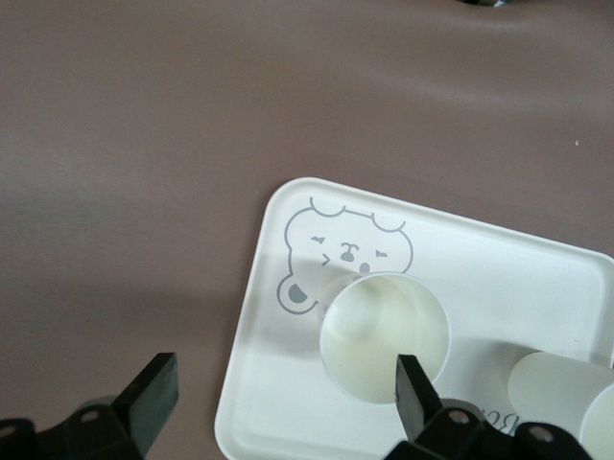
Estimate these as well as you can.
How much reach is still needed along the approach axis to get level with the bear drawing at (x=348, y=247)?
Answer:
Roughly 0.128 meters.
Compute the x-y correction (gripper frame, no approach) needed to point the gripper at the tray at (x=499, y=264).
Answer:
Go 0.165 meters right and 0.025 meters up.
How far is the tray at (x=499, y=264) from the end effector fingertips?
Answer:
Approximately 0.220 meters.
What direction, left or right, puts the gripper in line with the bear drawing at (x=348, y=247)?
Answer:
The answer is right.
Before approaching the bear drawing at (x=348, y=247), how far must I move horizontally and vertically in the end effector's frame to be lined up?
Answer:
Move 0.040 meters right and 0.041 meters up.
